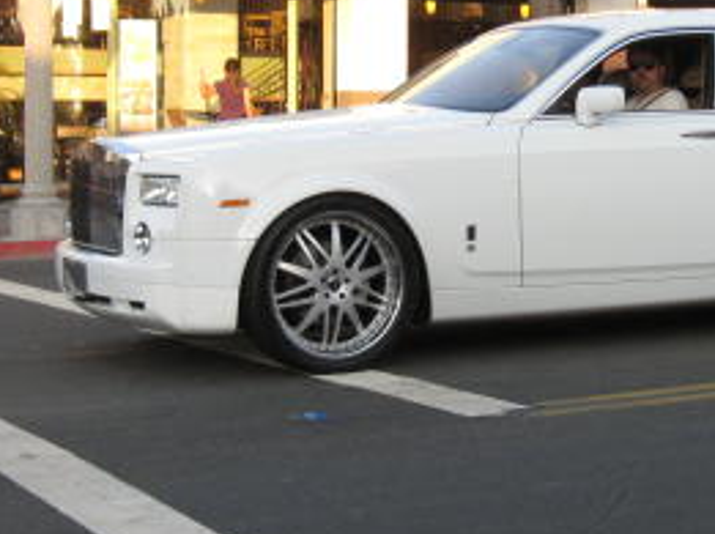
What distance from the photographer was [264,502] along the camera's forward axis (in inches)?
222

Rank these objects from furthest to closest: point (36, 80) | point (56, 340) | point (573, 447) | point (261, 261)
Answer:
1. point (36, 80)
2. point (56, 340)
3. point (261, 261)
4. point (573, 447)

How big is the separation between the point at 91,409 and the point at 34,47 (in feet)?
33.5

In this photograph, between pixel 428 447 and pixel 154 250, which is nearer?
pixel 428 447

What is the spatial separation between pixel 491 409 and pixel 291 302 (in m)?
1.24

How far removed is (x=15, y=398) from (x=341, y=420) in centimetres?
151

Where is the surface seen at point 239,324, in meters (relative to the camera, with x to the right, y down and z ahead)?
(-0.52, 0.25, 7.84)

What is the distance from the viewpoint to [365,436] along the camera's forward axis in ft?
21.7

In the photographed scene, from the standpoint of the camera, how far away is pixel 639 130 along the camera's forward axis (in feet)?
27.8

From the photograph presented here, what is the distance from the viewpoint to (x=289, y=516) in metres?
5.46

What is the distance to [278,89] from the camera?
917 inches

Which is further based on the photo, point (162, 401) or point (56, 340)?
point (56, 340)

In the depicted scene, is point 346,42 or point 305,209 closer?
point 305,209

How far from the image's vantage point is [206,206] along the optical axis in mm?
7676

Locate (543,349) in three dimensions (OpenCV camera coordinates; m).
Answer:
(0.91, 0.40, 8.59)

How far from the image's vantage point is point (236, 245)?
7.71 metres

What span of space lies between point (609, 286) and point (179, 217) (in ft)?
6.96

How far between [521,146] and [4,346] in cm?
290

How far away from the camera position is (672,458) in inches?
242

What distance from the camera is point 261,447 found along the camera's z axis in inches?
254

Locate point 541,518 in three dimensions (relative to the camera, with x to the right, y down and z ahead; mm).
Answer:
(556, 761, 5381)

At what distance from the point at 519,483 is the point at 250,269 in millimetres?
2303

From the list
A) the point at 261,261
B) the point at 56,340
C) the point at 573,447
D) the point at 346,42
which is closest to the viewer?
the point at 573,447
